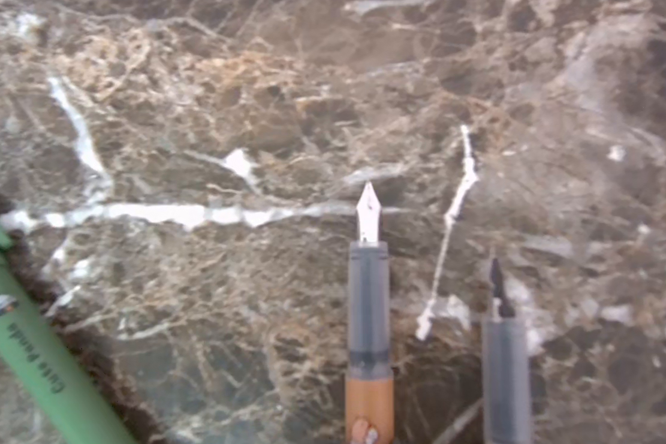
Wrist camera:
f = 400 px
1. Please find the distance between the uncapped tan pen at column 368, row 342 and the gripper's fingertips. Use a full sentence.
The distance from the fingertips to the uncapped tan pen at column 368, row 342 is 2.2 cm.
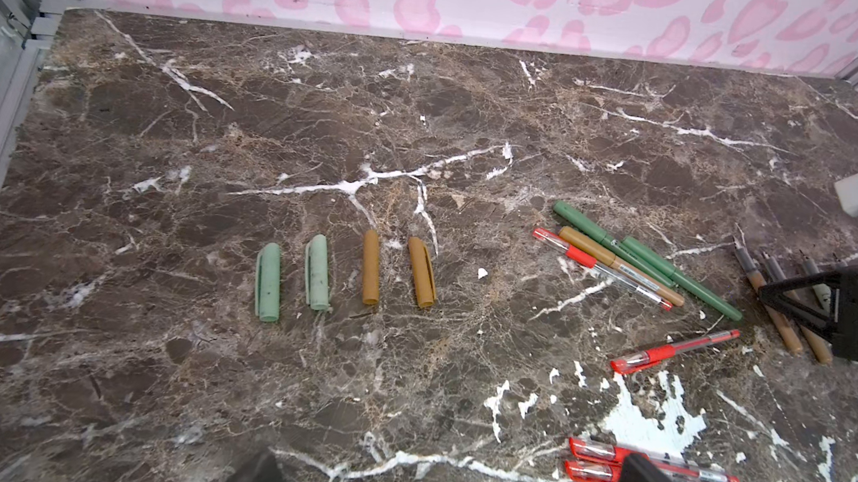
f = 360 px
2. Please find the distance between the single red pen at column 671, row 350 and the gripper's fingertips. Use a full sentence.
The distance from the fingertips to the single red pen at column 671, row 350 is 30.9 cm.
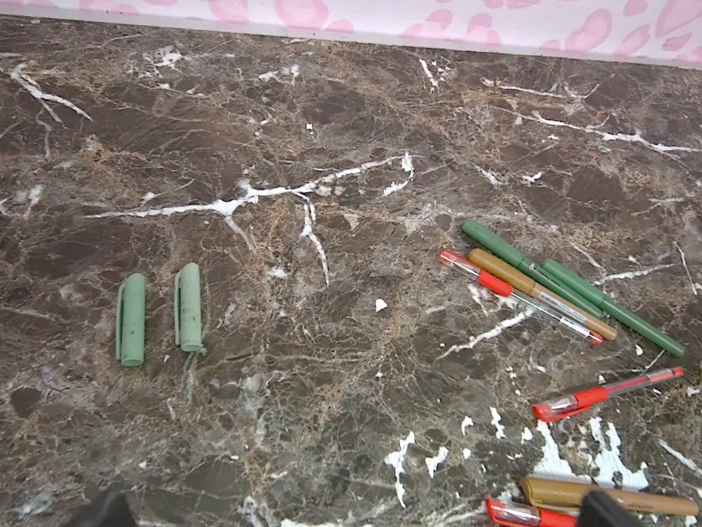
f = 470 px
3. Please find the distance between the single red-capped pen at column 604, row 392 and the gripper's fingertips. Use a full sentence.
The distance from the fingertips to the single red-capped pen at column 604, row 392 is 33.5 cm.
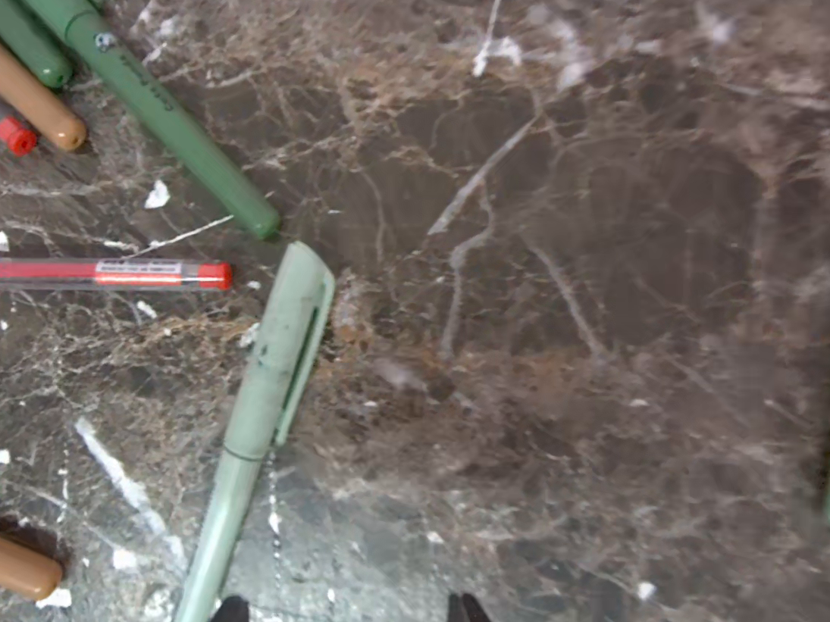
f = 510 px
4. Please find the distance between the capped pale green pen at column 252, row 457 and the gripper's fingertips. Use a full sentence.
The distance from the fingertips to the capped pale green pen at column 252, row 457 is 6.0 cm.
